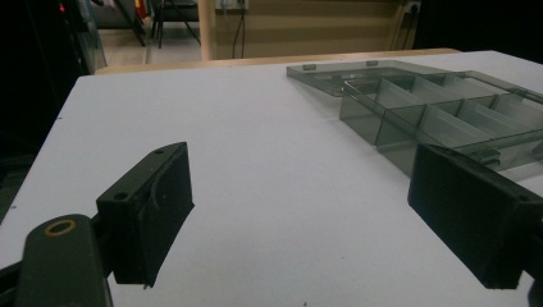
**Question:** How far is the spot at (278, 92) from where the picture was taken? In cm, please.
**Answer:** 35.0 centimeters

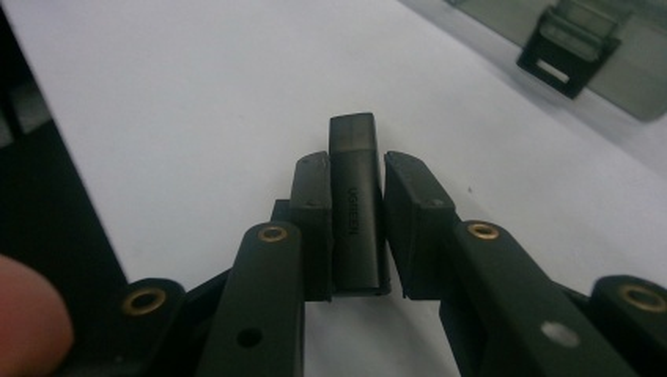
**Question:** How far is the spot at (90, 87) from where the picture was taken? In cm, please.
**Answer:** 16.9 centimeters

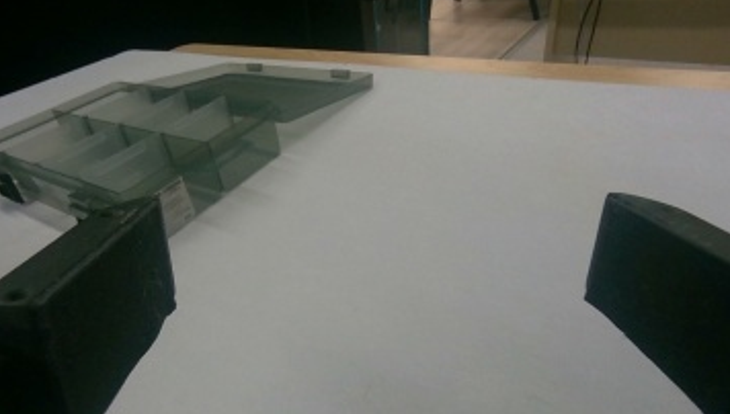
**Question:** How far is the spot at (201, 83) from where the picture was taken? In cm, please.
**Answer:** 48.8 centimeters

